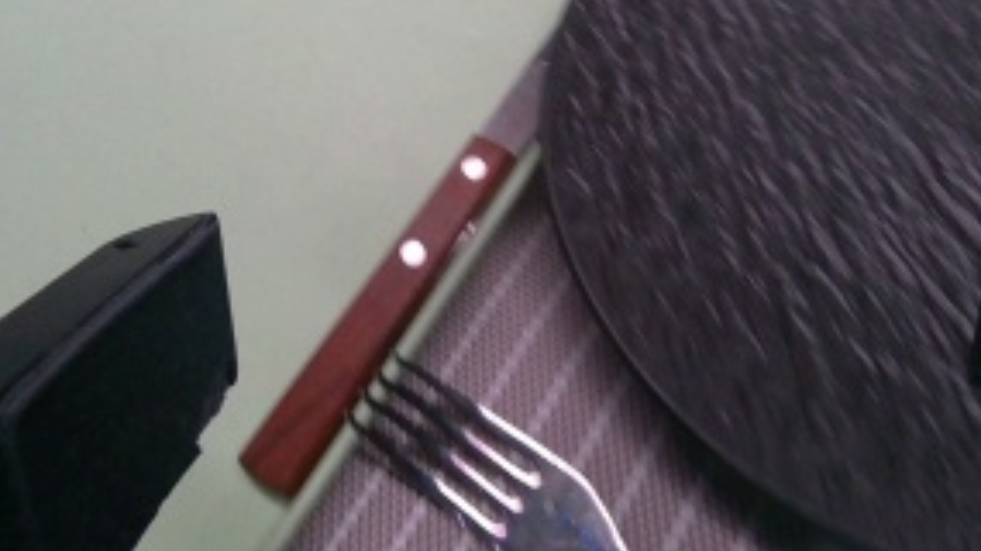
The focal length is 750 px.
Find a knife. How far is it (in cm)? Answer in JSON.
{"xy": [290, 442], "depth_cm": 17.6}
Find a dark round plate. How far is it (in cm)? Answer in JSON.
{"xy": [906, 36], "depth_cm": 19.3}
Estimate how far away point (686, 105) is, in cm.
18.9
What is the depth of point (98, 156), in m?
0.224
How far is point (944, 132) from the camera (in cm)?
18.0
